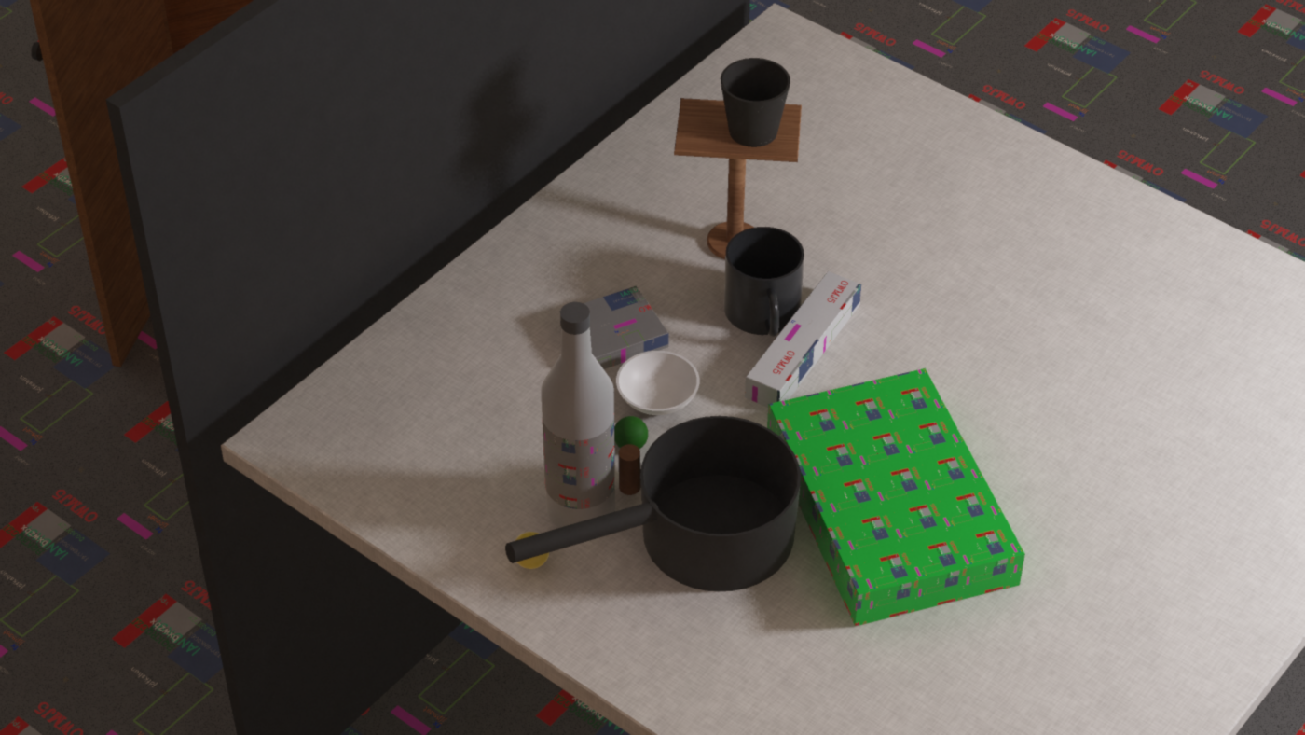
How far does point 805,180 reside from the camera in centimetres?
305.5

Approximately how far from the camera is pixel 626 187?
9.988 feet

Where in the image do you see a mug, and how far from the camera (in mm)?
[762, 280], 2803 mm

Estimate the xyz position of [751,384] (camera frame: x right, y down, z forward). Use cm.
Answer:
(11.3, 2.0, 277.5)

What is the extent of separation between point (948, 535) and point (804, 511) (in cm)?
16.8

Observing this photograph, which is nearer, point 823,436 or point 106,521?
point 823,436

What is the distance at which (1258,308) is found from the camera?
2.900m

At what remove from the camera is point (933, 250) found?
2967mm

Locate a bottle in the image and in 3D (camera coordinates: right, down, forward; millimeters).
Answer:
(578, 427), at (-77, 62, 2535)

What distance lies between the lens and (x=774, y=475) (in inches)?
105.11

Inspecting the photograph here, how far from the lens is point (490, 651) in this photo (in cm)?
349.3

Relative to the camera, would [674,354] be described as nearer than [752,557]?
No

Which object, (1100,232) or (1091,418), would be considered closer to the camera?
(1091,418)

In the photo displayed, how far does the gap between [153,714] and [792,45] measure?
50.46 inches

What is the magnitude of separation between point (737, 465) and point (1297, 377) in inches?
26.35

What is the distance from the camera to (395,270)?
2957mm

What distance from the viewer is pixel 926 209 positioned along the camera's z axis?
3.018 meters

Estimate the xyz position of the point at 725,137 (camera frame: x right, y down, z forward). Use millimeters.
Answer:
(85, -266, 2830)

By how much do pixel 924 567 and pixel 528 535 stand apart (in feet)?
1.380
